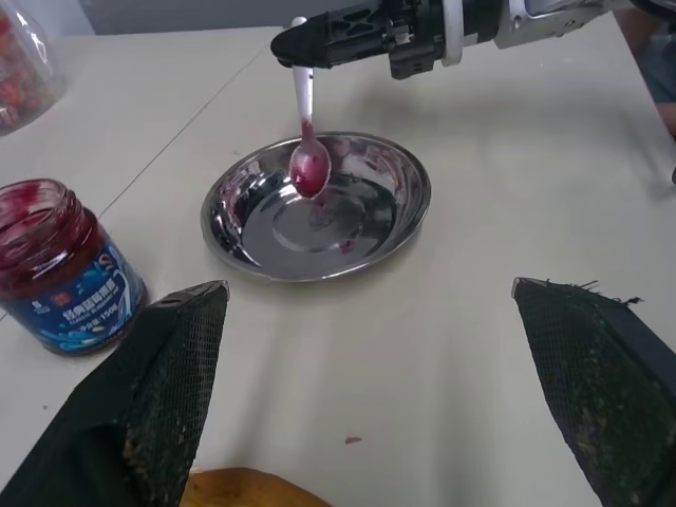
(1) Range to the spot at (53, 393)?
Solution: 21.1 cm
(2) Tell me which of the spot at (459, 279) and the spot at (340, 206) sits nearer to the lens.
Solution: the spot at (459, 279)
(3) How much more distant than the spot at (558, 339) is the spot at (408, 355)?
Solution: 11.5 cm
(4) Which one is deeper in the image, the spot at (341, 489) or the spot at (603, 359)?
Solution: the spot at (341, 489)
